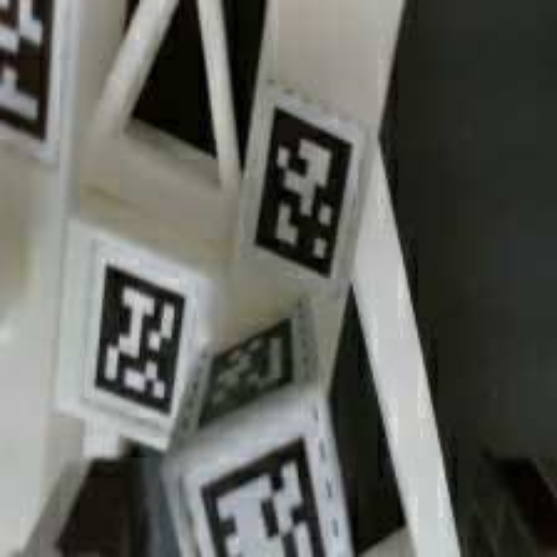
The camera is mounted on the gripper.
<question>Find the real distance, not the image one, between the point at <172, 376> and the point at <172, 180>.
A. 4.4 cm
B. 2.9 cm</question>
<answer>B.</answer>
<question>In terms of distance to the camera, which is greater: the point at <172, 376> or the point at <468, 180>?
A. the point at <468, 180>
B. the point at <172, 376></question>
<answer>A.</answer>
<question>Need the camera-distance difference: the point at <249, 110> minus the point at <172, 180>.
A. 4.3 cm
B. 8.6 cm</question>
<answer>B.</answer>
<question>From where this photo was taken, how far away is the point at <391, 401>?
A. 13.0 cm
B. 26.9 cm
C. 18.7 cm</question>
<answer>C.</answer>
<question>Depth to the point at <456, 138>, please.
A. 19.7 cm
B. 41.5 cm</question>
<answer>A.</answer>
